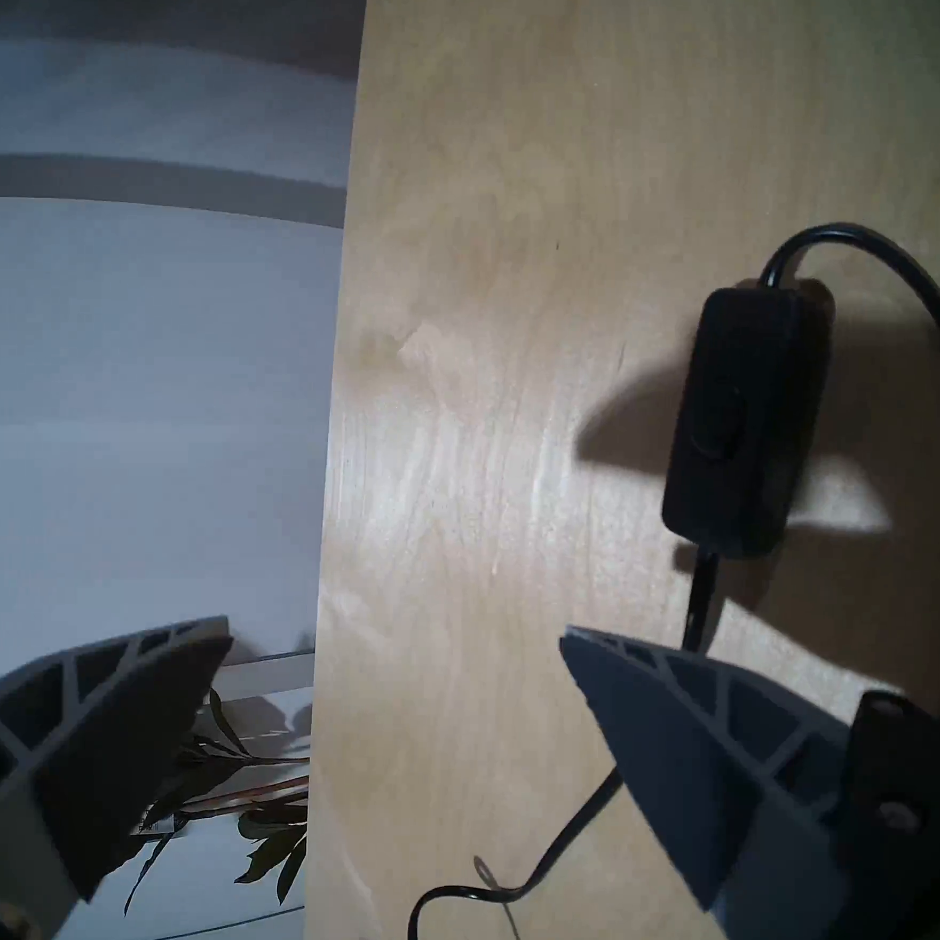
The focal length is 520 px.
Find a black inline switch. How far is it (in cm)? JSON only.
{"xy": [759, 357], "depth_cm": 9.9}
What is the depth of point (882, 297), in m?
0.087
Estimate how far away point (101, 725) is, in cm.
6.9
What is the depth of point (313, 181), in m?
1.396
